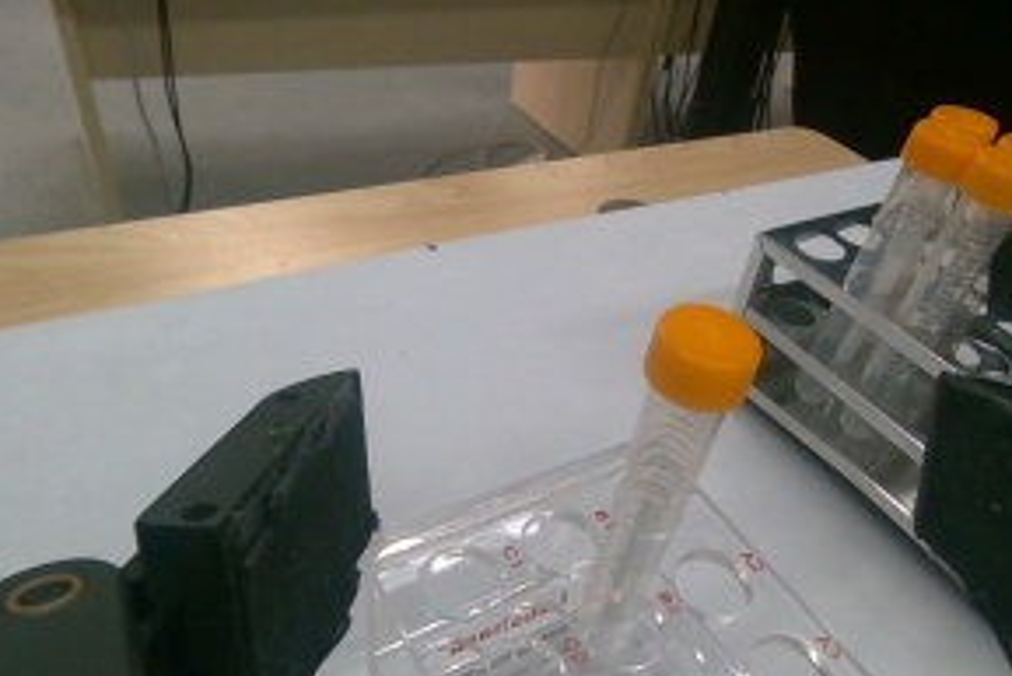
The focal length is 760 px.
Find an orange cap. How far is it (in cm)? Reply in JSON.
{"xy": [705, 355], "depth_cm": 14.0}
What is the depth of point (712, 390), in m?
0.140
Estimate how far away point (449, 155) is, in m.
2.035
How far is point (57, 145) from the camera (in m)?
1.756
